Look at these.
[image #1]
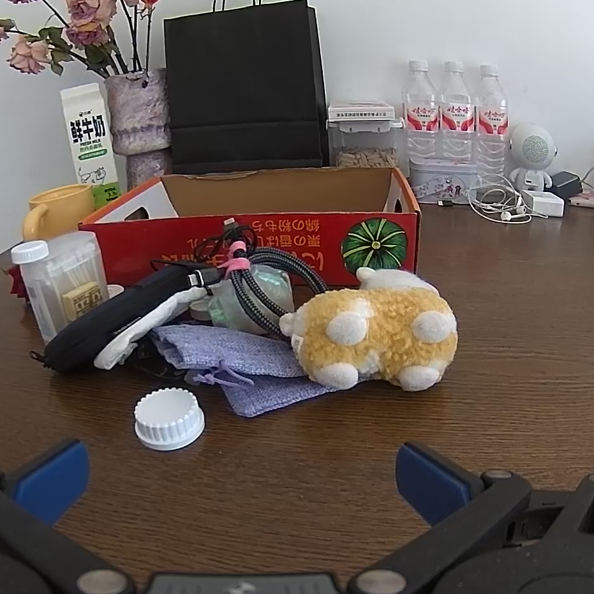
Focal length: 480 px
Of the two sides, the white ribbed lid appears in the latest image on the left.
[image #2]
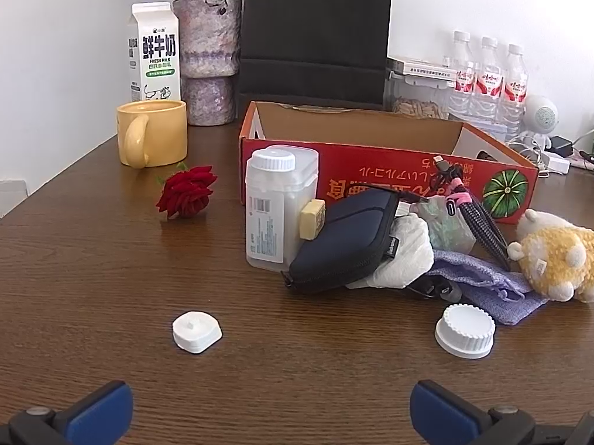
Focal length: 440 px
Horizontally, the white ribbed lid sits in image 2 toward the right.
